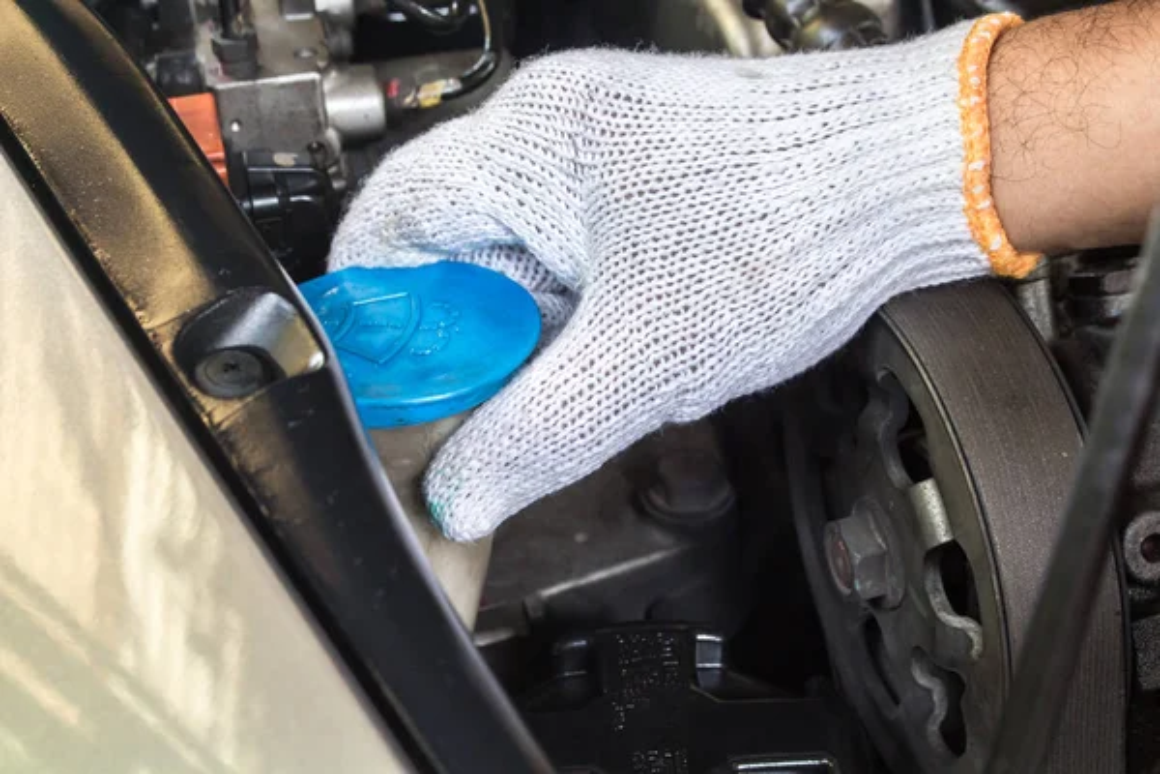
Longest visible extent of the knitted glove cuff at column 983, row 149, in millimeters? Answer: 73 millimeters.
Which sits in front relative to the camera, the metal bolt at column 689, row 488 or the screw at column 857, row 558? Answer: The screw.
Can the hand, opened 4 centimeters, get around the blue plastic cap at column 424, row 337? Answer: No.
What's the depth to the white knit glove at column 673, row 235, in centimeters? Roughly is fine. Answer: 48 centimeters.
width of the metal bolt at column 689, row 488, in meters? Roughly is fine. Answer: 0.03 meters.
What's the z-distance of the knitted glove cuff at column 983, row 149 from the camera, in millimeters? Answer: 476 millimeters.
